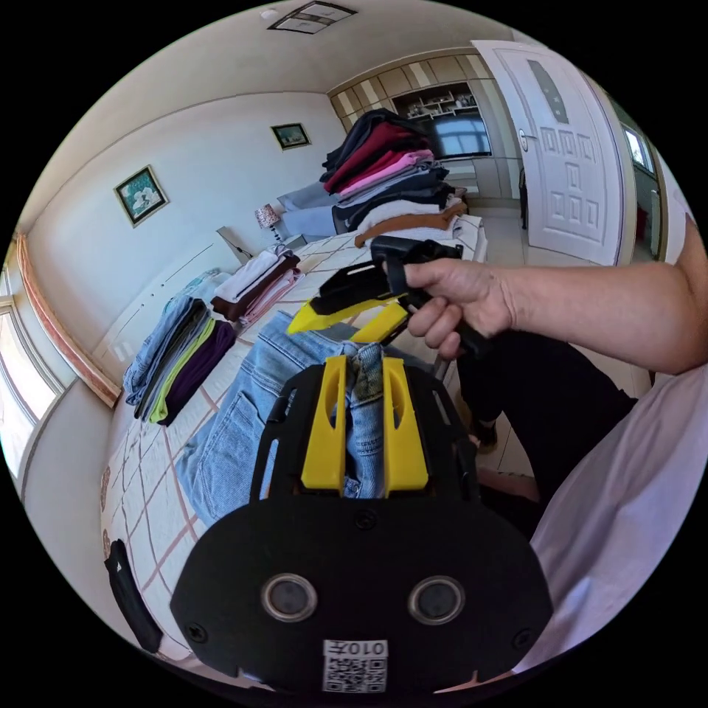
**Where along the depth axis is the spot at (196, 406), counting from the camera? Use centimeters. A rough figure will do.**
about 51 cm

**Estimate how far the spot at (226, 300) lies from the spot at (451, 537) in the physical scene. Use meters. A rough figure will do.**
about 0.89 m

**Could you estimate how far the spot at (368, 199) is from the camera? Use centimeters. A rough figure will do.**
about 61 cm

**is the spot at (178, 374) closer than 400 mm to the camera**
no

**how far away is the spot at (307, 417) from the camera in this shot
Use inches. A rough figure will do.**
about 3 in

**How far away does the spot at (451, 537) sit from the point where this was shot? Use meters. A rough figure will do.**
about 0.04 m

